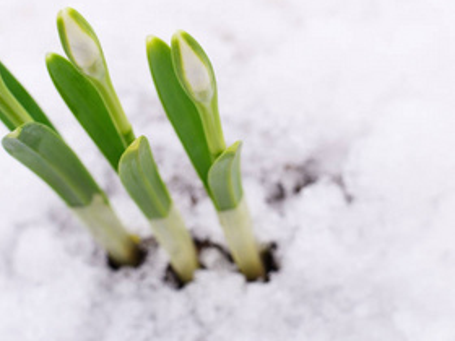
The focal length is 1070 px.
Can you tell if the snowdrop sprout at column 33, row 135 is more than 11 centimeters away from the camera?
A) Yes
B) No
A)
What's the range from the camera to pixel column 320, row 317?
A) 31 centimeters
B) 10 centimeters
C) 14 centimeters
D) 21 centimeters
A)
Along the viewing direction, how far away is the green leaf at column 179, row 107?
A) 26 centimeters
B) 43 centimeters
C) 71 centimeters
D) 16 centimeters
A)
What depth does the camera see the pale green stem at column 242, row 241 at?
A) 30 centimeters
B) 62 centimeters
A)
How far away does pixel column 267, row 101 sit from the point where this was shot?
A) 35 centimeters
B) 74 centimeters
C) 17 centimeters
A)
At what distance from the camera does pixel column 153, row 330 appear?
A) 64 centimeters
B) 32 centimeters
B)
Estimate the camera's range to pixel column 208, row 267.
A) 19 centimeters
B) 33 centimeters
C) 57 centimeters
B)
